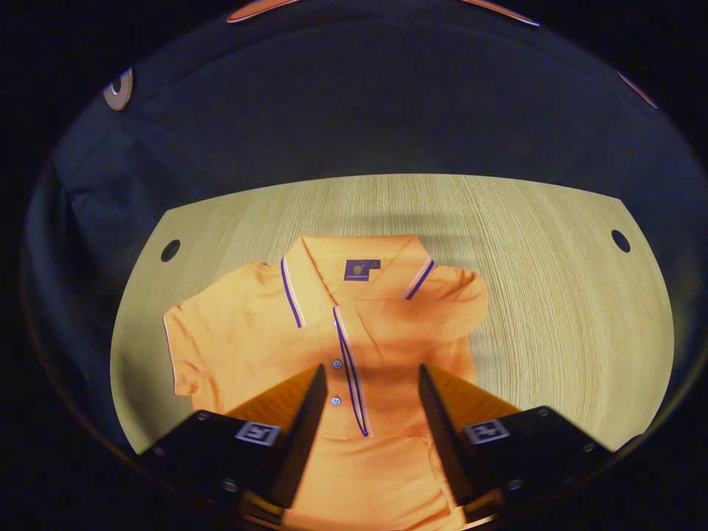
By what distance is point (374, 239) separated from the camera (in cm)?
28.8

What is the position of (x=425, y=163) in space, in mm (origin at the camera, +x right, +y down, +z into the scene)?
(116, -192, 345)

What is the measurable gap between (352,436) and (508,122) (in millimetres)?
484

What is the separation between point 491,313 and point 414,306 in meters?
0.088

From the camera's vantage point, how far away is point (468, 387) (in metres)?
0.108

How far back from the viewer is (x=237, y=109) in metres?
0.236

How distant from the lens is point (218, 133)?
0.269 meters

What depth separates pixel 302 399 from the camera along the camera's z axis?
0.104m

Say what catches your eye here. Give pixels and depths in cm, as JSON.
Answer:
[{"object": "wooden table", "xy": [557, 295], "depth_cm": 21.3}, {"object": "orange polo shirt", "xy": [336, 346], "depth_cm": 22.2}]

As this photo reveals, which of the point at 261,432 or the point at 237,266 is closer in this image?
the point at 261,432

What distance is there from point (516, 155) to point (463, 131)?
0.114m

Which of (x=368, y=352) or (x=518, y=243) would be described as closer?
(x=368, y=352)

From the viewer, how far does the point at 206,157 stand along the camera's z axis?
12.20 inches

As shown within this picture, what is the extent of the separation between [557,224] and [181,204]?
74.8 cm

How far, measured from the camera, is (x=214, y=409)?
0.187 m

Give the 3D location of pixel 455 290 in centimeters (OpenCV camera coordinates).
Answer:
(10.9, 3.0, 23.7)

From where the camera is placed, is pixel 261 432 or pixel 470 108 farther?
pixel 470 108

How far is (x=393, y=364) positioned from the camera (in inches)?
8.14
